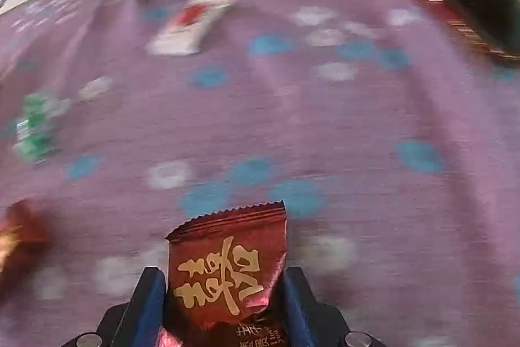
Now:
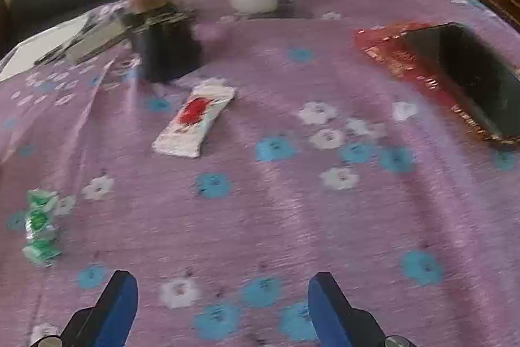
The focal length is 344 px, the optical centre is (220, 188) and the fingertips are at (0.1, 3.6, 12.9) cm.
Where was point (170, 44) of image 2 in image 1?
out of view
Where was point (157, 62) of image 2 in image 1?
out of view
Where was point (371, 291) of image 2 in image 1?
[365, 175]
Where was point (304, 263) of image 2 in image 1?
[296, 144]
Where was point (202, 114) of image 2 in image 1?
[200, 16]
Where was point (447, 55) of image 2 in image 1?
out of view
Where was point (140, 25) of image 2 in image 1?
out of view
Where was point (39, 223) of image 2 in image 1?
[34, 124]
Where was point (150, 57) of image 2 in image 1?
out of view
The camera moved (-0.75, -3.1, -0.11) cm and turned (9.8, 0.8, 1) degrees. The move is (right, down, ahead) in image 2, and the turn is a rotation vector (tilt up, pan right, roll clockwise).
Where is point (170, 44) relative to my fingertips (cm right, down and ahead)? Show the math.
Match in image 1: out of view, so can't triangulate
Estimated depth ≈ 29.7 cm
Right of the camera ≈ -4.6 cm
Down from the camera ≈ -13.3 cm
Offset = (right, down, depth) − fingertips = (-4.6, -13.3, 29.7) − (0.1, 3.6, 12.9) = (-4.7, -16.9, 16.8) cm
Between the fingers? no
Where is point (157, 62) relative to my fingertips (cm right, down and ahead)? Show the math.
Match in image 1: out of view, so can't triangulate
Estimated depth ≈ 30.6 cm
Right of the camera ≈ -5.9 cm
Down from the camera ≈ -11.8 cm
Offset = (right, down, depth) − fingertips = (-5.9, -11.8, 30.6) − (0.1, 3.6, 12.9) = (-6.0, -15.4, 17.7) cm
Between the fingers? no
